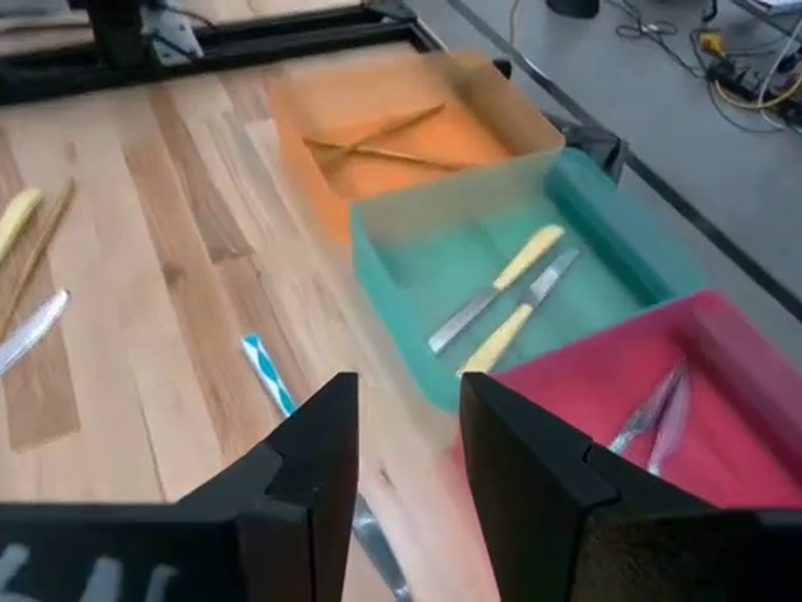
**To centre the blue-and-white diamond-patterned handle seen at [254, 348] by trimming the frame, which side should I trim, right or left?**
right

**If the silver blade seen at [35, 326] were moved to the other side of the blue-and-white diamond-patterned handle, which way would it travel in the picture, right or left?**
right

